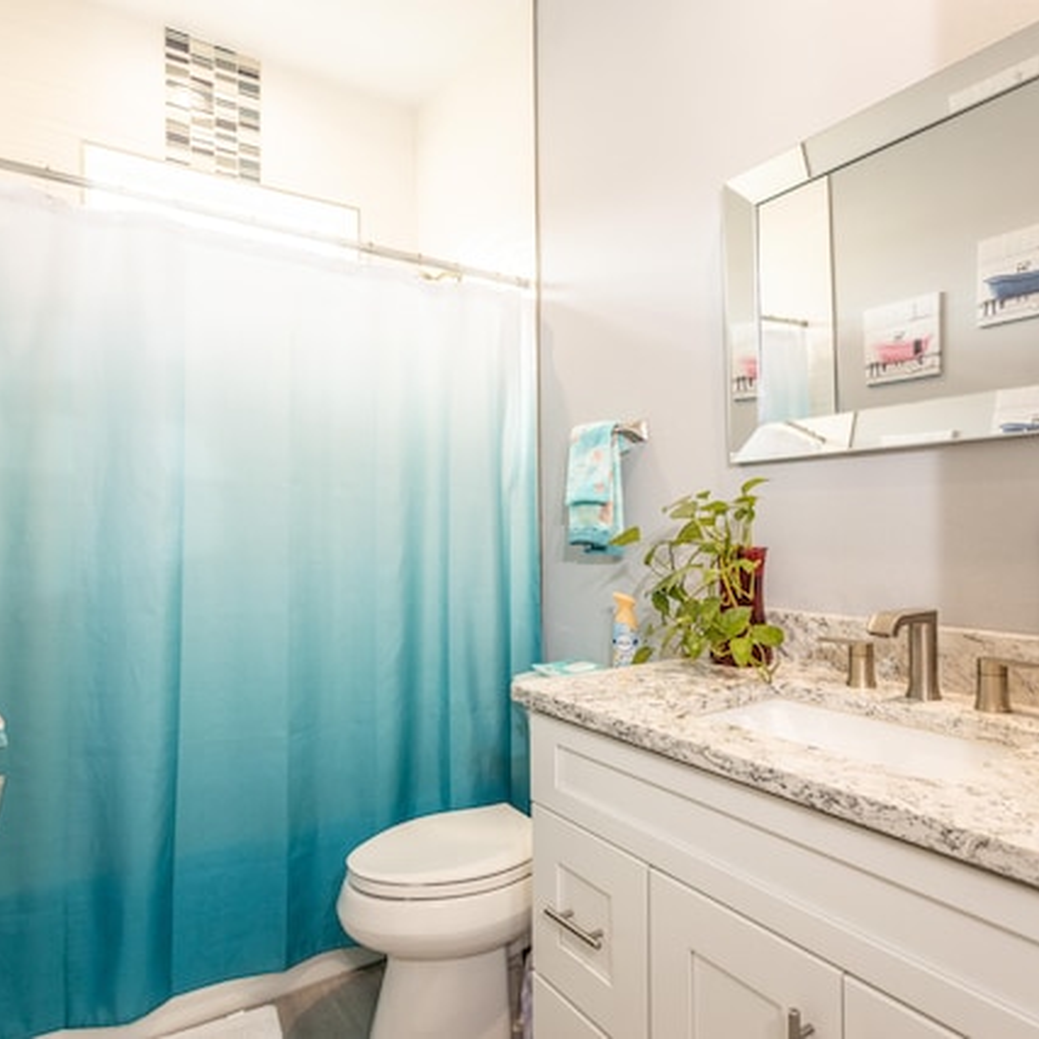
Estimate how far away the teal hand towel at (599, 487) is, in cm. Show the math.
Edge pixels: (595, 422), (593, 552)
Actual size: about 32.3 cm
Size in pixels = sqrt((595 - 593)^2 + (552 - 422)^2) = 130 px
Focal length: about 690 px
Depth = focal length * actual size / size in pixels = 690 * 32.3 / 130 = 171.4 cm
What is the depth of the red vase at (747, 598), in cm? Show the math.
Edge pixels: (756, 545), (761, 664)
Actual size: about 22.8 cm
Size in pixels = sqrt((761 - 756)^2 + (664 - 545)^2) = 119 px
Depth = focal length * actual size / size in pixels = 690 * 22.8 / 119 = 132.2 cm
